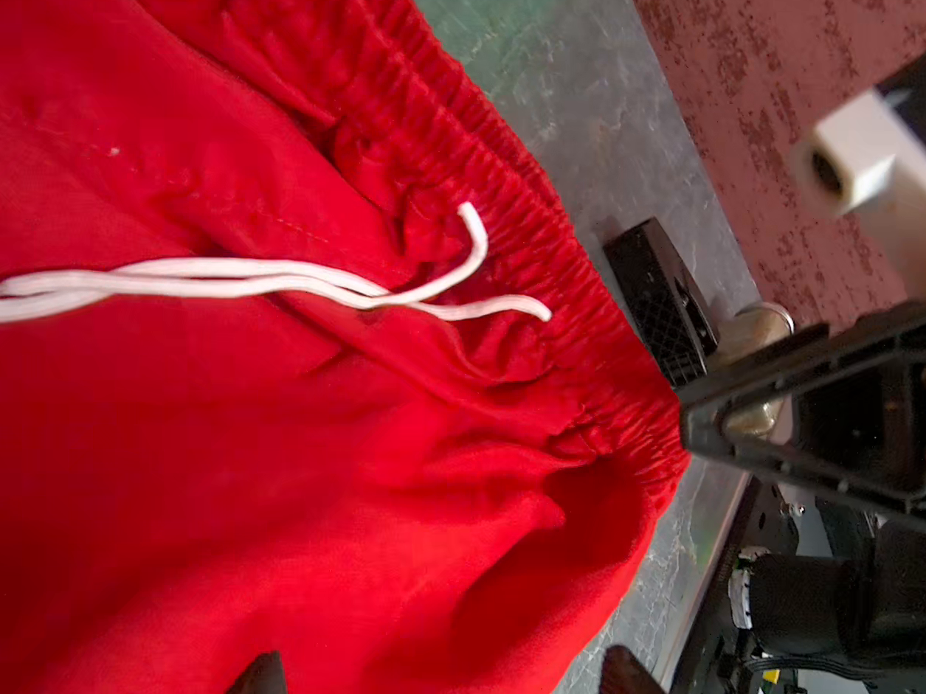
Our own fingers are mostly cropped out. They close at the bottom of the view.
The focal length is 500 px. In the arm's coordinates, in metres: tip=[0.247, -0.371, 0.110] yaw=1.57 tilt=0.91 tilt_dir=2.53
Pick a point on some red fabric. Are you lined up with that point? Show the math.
Red fabric: at (60, 511)
Where the gripper would land, going straight down: (284, 618)
Gap right in the picture ≈ -0.062 m
Gap up in the picture ≈ 0.031 m
Picture right, in the arm's axes = (cos(yaw), sin(yaw)) = (cos(1.57), sin(1.57)) = (0.001, 1.000)
Picture up, in the arm's axes = (-sin(yaw), cos(yaw)) = (-1.000, 0.001)
Move = gap right * picture right + gap up * picture up = -0.062 * (0.001, 1.000) + 0.031 * (-1.000, 0.001) = (-0.031, -0.062) m
Target = tip + move = (0.247, -0.371) + (-0.031, -0.062) = (0.216, -0.433) m
Distance to move = sqrt((-0.031)^2 + (-0.062)^2) = 0.069 m
Lined up (within 0.02 m)? 0.069 >= 0.02, so no
